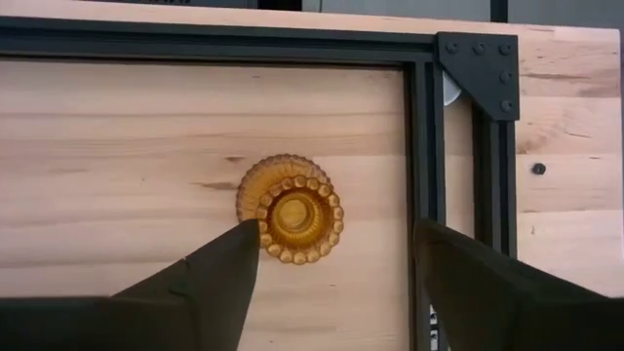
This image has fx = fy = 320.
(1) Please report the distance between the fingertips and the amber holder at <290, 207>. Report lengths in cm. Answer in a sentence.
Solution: The amber holder at <290, 207> sits 3.9 cm from the gripper's fingertips.
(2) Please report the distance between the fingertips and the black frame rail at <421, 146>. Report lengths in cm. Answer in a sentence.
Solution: The black frame rail at <421, 146> sits 13.4 cm from the gripper's fingertips.
